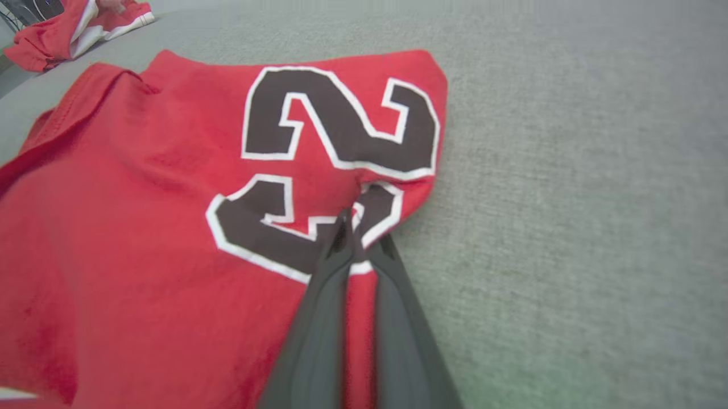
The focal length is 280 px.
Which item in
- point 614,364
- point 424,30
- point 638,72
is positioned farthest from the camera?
point 424,30

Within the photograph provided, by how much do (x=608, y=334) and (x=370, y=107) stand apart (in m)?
0.10

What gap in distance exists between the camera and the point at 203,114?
12.4 cm

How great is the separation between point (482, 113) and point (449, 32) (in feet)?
0.28

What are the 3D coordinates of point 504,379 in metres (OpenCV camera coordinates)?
(0.039, 0.043, 0.075)

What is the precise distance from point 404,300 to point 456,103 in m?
0.10

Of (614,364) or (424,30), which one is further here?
(424,30)

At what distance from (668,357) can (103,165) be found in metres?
0.22

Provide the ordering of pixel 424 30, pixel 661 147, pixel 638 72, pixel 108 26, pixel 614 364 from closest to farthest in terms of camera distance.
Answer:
pixel 614 364 < pixel 661 147 < pixel 638 72 < pixel 424 30 < pixel 108 26

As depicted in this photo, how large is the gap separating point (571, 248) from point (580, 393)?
4.2 cm

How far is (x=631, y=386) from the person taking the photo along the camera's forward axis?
0.07 metres

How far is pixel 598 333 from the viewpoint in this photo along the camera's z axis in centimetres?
7.5

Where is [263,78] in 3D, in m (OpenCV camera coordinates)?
(-0.043, -0.061, 0.114)

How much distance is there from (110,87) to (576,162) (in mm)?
232

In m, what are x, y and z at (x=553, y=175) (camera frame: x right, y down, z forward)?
(0.070, -0.018, 0.102)

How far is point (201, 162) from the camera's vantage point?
0.382 feet

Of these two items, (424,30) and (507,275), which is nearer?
(507,275)

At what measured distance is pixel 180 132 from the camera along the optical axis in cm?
12.1

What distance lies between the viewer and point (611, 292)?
0.260ft

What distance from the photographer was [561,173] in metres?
0.10

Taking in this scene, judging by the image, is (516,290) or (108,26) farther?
(108,26)

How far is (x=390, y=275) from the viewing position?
7.6 centimetres

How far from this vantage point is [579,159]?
0.10 metres
